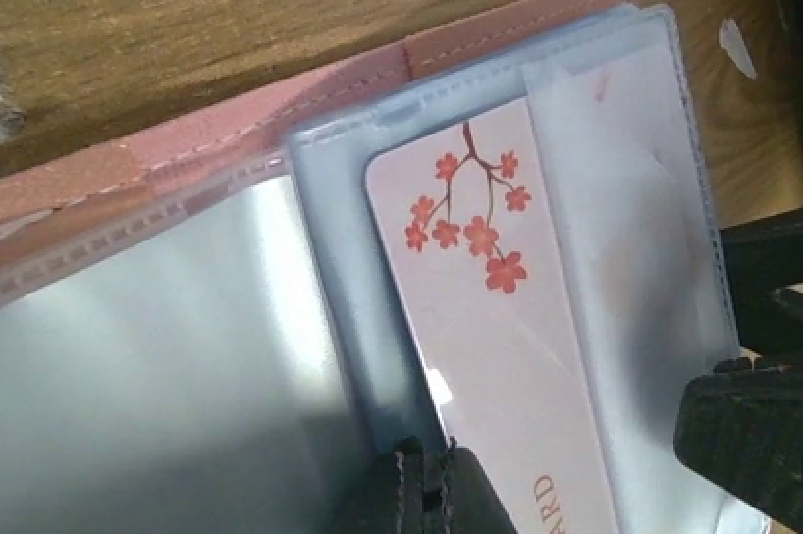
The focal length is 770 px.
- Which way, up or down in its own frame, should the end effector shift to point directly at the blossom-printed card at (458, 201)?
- You'd move up.
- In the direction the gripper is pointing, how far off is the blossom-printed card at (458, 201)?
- About 1.5 cm, forward only.
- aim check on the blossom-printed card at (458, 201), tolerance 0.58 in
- no
